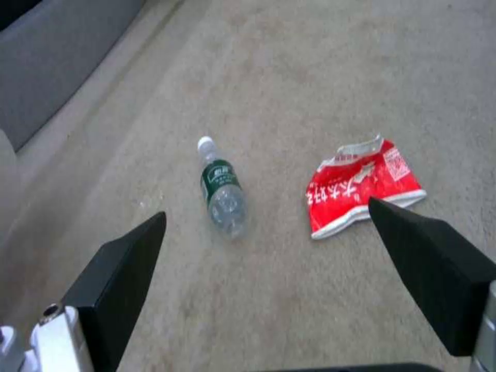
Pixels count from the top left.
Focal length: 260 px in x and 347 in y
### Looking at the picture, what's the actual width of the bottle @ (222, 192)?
around 5.5 centimetres

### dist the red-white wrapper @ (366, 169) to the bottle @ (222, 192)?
around 21.1 centimetres

